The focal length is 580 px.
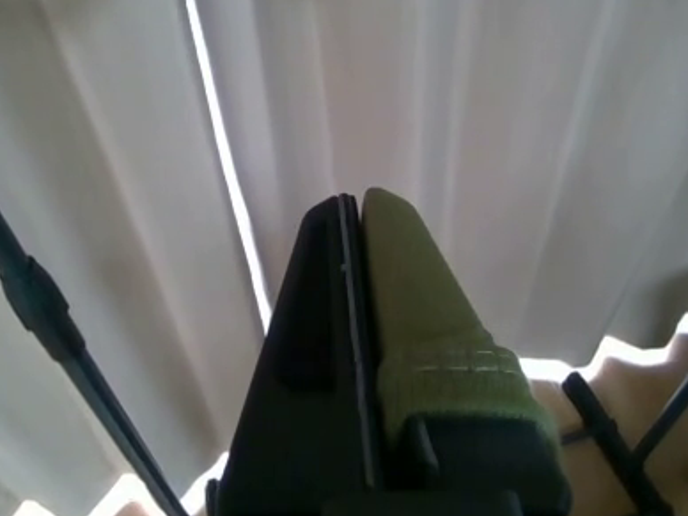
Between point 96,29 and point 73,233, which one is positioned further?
point 73,233

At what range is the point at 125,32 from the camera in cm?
44.0

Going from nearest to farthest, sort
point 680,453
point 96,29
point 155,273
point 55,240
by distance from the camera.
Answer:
point 96,29, point 55,240, point 155,273, point 680,453

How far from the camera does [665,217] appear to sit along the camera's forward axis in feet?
3.00

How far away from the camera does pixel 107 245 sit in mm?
627

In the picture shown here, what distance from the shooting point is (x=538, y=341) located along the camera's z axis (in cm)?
112.6

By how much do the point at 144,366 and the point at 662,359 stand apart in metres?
1.03

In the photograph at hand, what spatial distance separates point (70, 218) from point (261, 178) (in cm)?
20.0

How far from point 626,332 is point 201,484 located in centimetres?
89.3

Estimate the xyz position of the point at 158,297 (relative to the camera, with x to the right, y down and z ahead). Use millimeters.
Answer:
(-240, 50, 737)

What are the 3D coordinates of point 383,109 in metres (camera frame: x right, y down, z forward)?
(0.039, -0.151, 0.580)

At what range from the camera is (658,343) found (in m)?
1.22

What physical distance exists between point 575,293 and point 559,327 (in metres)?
0.10

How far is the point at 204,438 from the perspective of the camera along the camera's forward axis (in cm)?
102.1

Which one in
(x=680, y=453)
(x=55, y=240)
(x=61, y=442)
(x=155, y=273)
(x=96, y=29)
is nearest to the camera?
(x=96, y=29)

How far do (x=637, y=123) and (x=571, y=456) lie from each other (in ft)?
2.17

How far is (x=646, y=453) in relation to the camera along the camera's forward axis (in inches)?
40.21

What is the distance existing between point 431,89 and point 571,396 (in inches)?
32.87

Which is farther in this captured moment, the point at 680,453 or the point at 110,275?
the point at 680,453

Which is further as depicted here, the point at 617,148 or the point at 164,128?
the point at 617,148

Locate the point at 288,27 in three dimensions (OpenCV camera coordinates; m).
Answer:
(-0.050, -0.207, 0.507)

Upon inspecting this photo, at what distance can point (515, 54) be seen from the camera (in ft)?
1.96

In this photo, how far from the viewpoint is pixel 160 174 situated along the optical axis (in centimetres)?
56.0
